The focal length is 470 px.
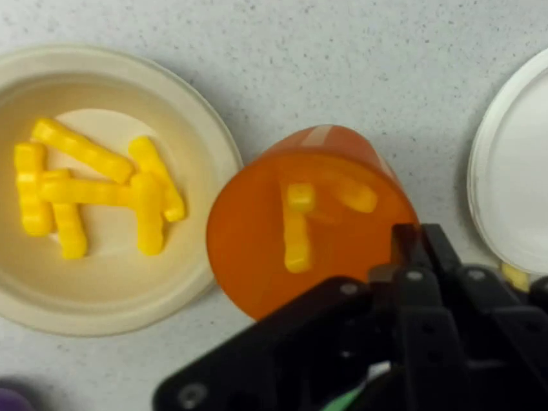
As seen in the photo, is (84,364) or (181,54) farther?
(84,364)

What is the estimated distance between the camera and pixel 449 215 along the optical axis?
343 mm

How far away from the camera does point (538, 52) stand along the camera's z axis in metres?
0.313

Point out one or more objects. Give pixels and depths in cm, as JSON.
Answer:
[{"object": "orange cup", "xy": [246, 242], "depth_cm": 18.1}]

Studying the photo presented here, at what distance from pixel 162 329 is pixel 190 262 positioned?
0.072 m

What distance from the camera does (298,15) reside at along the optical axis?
0.918 feet

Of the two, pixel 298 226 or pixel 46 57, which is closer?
pixel 298 226

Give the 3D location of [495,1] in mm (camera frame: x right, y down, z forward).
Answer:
(146, -135, 296)

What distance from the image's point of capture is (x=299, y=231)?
178 millimetres

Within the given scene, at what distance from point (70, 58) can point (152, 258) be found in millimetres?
125

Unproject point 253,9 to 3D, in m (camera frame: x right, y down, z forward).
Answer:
(-0.012, -0.114, 0.275)

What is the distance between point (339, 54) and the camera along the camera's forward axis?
0.291 m

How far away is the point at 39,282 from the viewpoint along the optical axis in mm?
282

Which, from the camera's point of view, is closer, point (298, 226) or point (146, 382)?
point (298, 226)

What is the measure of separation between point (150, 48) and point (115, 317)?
0.500 ft

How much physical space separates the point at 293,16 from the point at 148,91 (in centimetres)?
9.8

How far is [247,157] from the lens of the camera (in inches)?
11.92

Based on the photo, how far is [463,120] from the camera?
1.050 ft
